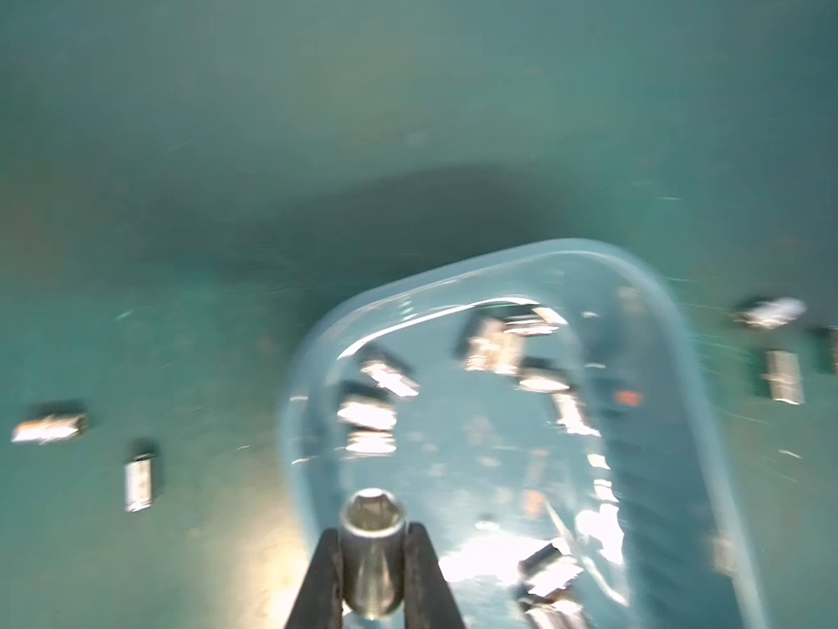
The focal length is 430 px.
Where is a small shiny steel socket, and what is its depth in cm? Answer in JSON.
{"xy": [373, 514], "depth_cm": 8.6}
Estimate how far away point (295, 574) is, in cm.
21.2
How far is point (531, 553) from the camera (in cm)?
21.9
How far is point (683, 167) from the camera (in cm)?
23.7
